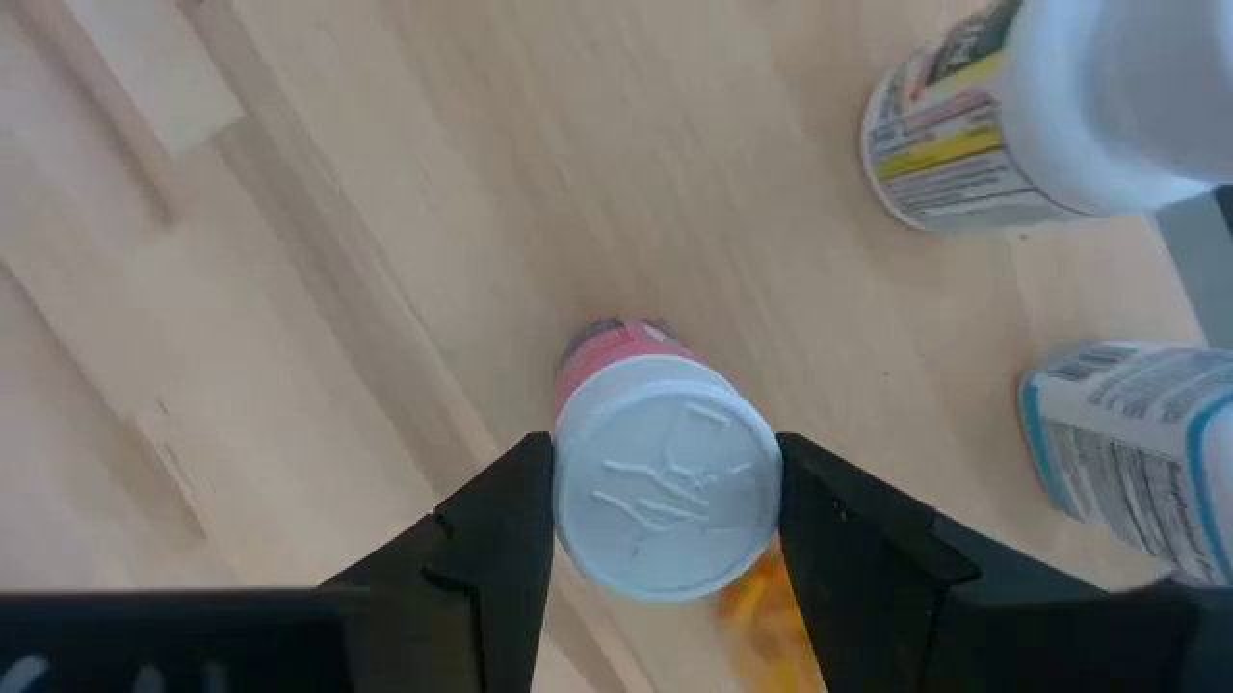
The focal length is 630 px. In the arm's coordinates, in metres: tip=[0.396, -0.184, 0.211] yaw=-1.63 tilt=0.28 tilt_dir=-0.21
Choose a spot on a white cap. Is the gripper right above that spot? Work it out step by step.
White cap: at (669, 464)
Where the gripper would land: (670, 456)
Error right in the picture ≈ -0.001 m
Error up in the picture ≈ 0.001 m
Picture right, in the arm's axes = (cos(yaw), sin(yaw)) = (cos(-1.63), sin(-1.63)) = (-0.059, -0.998)
Picture up, in the arm's axes = (-sin(yaw), cos(yaw)) = (0.998, -0.059)
Move = error right × picture right + error up × picture up = -0.001 × (-0.059, -0.998) + 0.001 × (0.998, -0.059) = (0.001, 0.001) m
Target = tip + move = (0.396, -0.184) + (0.001, 0.001) = (0.397, -0.183) m
Length of the move = √(0.001² + 0.001²) = 0.001 m
Lined up (within 0.02 m)? 0.001 < 0.02, so yes
